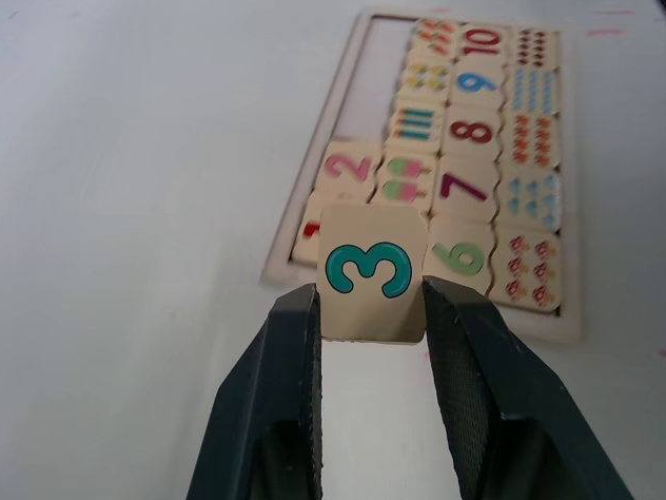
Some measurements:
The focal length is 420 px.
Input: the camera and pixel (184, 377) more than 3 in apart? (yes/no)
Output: yes
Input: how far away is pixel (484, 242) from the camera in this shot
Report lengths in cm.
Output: 17.9 cm
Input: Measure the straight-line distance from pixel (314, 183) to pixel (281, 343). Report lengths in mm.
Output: 139 mm
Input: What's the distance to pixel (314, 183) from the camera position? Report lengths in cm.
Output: 20.1 cm
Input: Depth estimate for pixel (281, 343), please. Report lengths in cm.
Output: 7.2 cm
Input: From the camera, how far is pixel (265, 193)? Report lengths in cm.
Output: 20.2 cm
